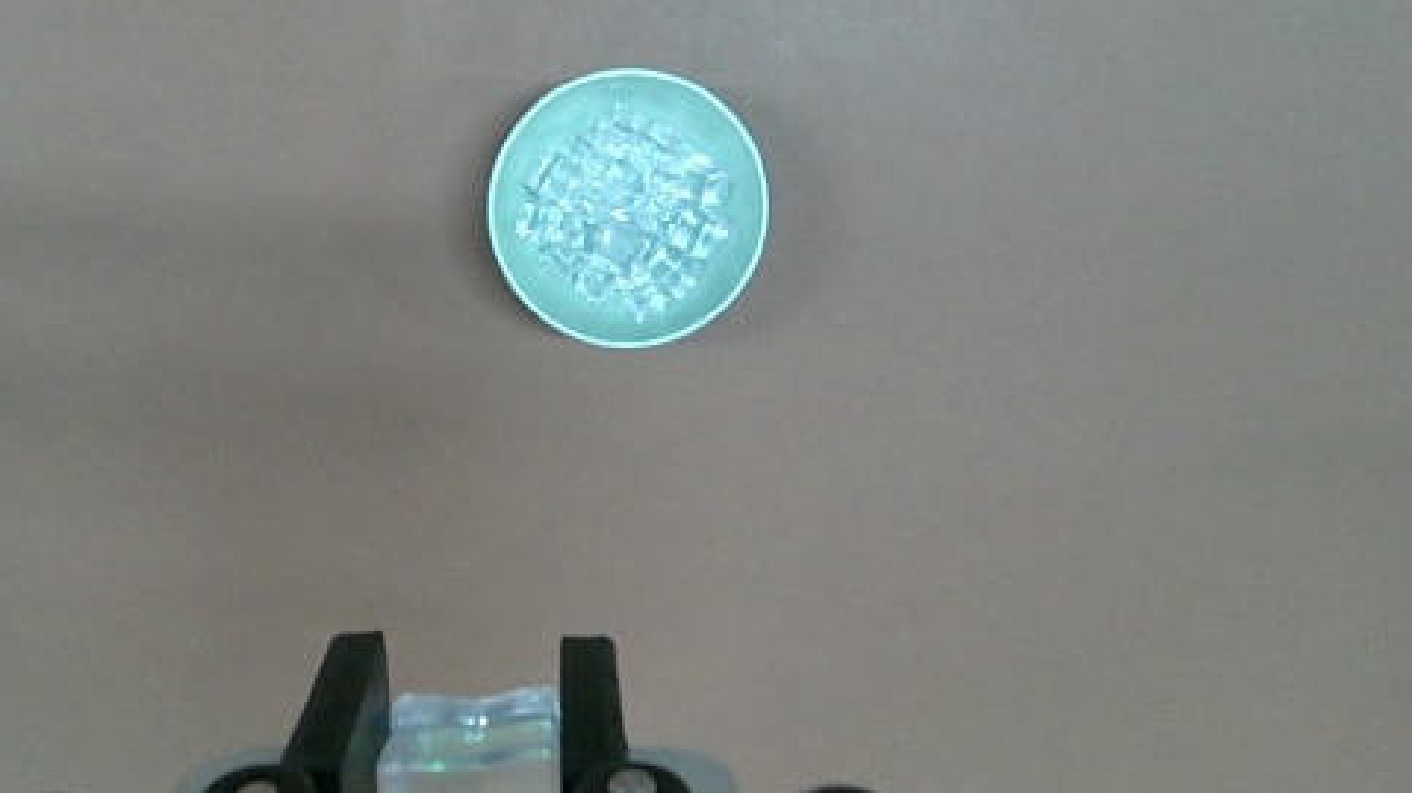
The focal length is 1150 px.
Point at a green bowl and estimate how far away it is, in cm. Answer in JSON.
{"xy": [555, 128], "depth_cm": 57.3}
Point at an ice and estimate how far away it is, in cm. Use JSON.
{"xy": [470, 764], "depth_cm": 13.9}
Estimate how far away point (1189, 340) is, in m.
0.61
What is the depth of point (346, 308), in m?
0.61
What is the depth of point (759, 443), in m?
0.62
